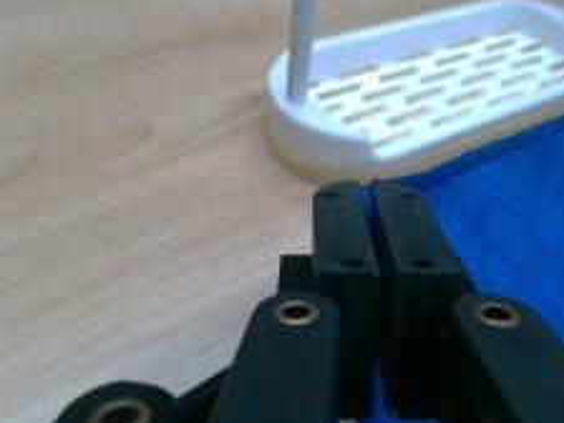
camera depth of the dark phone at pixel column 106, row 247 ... Can't see any dark phone
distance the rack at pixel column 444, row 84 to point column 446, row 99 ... 1.2 centimetres
